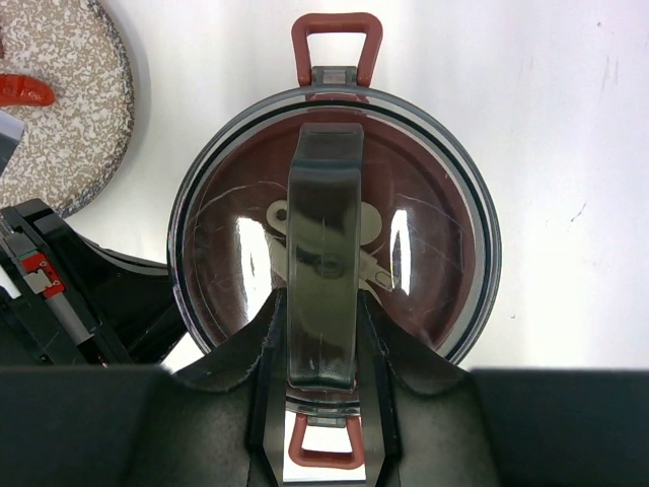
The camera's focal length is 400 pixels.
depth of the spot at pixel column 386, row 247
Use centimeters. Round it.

Depth: 17cm.

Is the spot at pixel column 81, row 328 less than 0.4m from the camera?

yep

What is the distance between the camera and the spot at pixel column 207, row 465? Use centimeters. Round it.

Approximately 5cm.

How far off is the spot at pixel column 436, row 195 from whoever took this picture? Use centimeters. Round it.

Maybe 16cm.

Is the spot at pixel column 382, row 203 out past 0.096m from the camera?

yep

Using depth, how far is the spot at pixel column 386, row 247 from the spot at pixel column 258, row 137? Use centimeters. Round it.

Roughly 7cm in a straight line.

